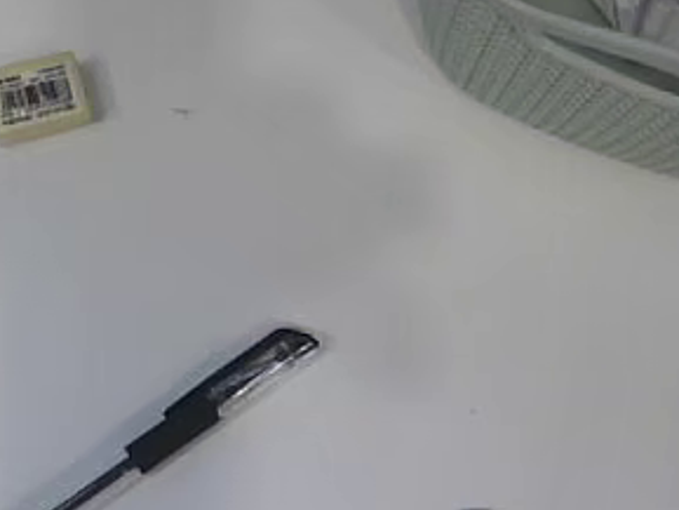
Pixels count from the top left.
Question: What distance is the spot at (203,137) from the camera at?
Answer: 38.0 centimeters

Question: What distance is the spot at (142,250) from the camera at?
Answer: 36.8 centimeters

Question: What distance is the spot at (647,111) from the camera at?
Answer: 32.6 centimeters

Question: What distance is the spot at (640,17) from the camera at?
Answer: 38.4 centimeters

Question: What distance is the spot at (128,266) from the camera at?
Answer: 36.6 centimeters

